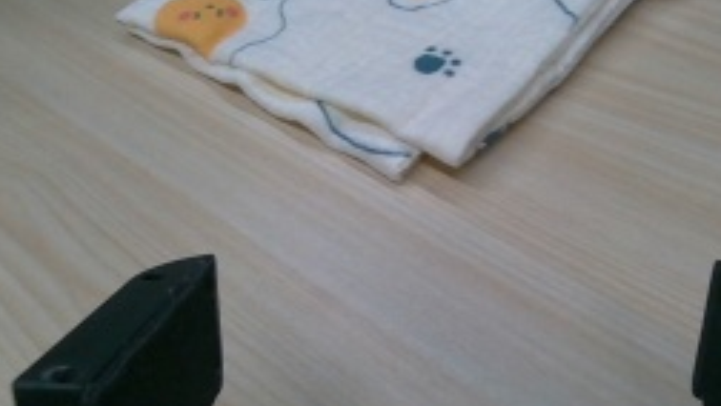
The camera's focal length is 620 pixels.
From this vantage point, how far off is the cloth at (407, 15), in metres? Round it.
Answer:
approximately 0.21 metres
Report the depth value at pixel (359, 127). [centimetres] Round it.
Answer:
approximately 18 centimetres
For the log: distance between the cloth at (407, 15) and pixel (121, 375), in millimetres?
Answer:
approximately 175 millimetres
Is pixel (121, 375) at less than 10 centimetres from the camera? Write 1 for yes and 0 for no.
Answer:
1
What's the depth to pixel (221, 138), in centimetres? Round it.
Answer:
approximately 20 centimetres
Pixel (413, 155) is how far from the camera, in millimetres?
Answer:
approximately 174 millimetres
